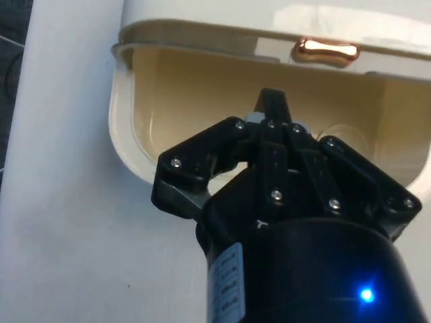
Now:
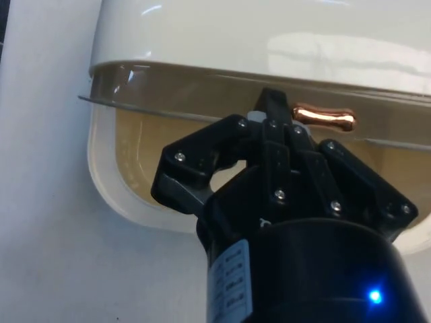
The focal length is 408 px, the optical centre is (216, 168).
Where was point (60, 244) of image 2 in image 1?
[78, 213]
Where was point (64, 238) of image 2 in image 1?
[82, 208]
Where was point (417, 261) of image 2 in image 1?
[410, 233]
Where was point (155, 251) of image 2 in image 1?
[166, 221]
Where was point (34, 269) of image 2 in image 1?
[53, 236]
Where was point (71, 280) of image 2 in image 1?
[87, 247]
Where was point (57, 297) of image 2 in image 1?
[74, 263]
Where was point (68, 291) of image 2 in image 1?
[84, 256]
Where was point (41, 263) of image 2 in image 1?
[59, 230]
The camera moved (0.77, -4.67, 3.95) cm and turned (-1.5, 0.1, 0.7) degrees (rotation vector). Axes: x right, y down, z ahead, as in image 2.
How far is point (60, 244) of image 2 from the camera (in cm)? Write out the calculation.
In image 1: (78, 213)
Lens distortion: small
Corrected for the turn = (78, 213) rotated by (1.5, -0.1, -0.7) degrees = (78, 204)
Parallax in y = 204 - 244 = -40 px
Pixels from centre = 204 - 168 = 36 px
Depth = (focal length · move down - pixels from centre · move ahead) / parallax = (408 · (-4.67) - 36 · 3.95) / (-40) = (-1905.36 - 142.2) / (-40) = -2047.56 / (-40) = 51.2 cm
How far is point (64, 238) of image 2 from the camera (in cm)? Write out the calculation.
In image 1: (82, 208)
Lens distortion: small
Corrected for the turn = (82, 208) rotated by (1.5, -0.1, -0.7) degrees = (82, 199)
Parallax in y = 199 - 238 = -39 px
Pixels from centre = 199 - 168 = 31 px
Depth = (focal length · move down - pixels from centre · move ahead) / parallax = (408 · (-4.67) - 31 · 3.95) / (-39) = (-1905.36 - 122.45) / (-39) = -2027.81 / (-39) = 52.0 cm
